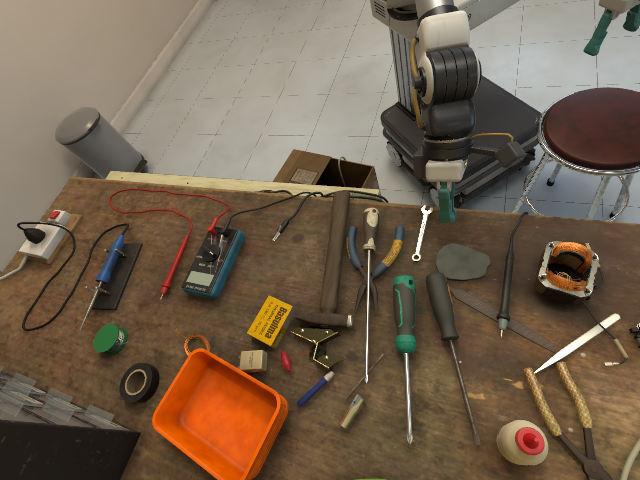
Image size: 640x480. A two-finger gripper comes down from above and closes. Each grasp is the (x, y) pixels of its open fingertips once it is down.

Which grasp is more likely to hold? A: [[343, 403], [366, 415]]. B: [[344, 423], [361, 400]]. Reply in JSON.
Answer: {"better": "A", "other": "too_narrow"}

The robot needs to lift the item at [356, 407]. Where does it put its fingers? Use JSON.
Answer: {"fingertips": [[342, 403], [364, 420]]}

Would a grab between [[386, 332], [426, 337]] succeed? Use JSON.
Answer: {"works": true}

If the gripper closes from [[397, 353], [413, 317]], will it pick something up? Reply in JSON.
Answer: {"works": false, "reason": "finger_hits_object"}

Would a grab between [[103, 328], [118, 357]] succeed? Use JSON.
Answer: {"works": true}

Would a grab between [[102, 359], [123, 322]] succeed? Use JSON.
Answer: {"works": true}

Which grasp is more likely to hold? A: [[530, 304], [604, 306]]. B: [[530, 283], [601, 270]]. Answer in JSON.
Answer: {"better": "B", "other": "slips"}

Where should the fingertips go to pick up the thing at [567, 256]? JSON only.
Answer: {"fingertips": [[529, 264], [603, 285]]}

